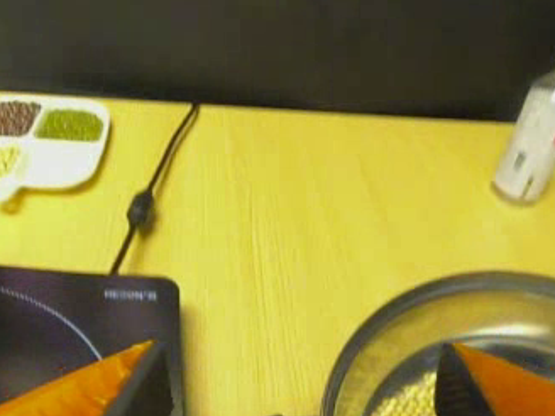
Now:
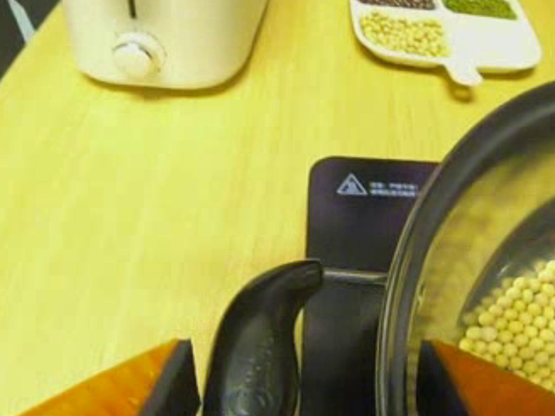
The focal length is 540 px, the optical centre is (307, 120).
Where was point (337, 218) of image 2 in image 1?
out of view
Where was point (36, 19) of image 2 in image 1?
out of view
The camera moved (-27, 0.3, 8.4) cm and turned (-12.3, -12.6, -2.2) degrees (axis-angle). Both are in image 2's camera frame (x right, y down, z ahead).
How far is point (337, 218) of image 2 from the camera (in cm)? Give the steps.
In image 1: out of view, so can't triangulate
Estimated depth: about 23.7 cm
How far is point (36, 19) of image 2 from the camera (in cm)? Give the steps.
In image 1: out of view, so can't triangulate
Estimated depth: about 60.2 cm
